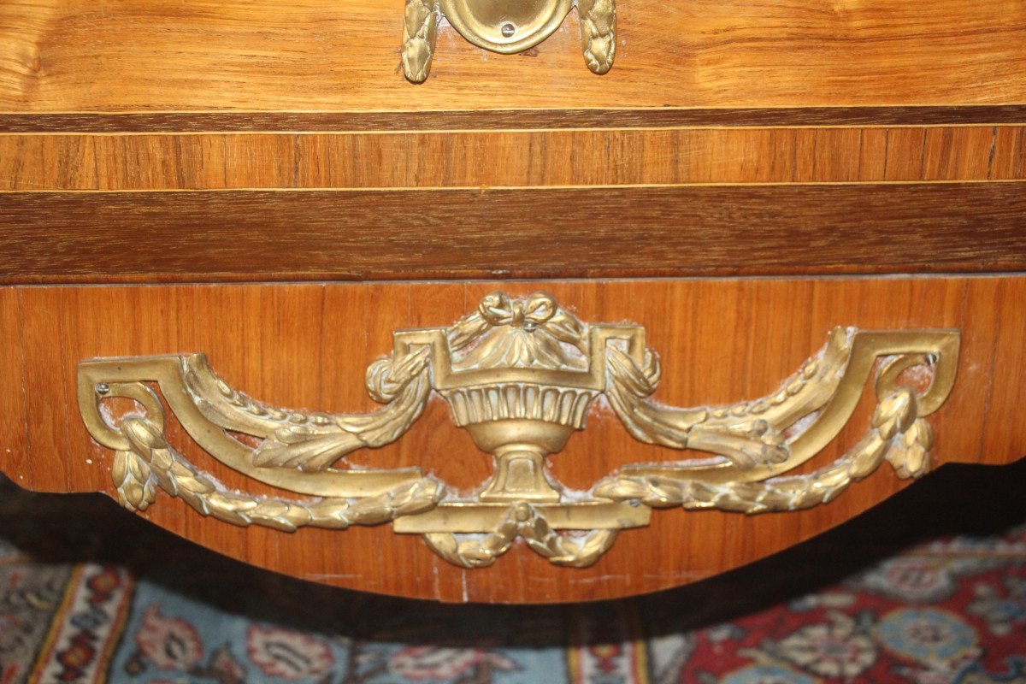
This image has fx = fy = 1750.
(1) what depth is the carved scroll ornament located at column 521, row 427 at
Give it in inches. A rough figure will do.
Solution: 23 inches
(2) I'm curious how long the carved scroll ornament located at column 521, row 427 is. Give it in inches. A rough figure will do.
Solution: 11 inches
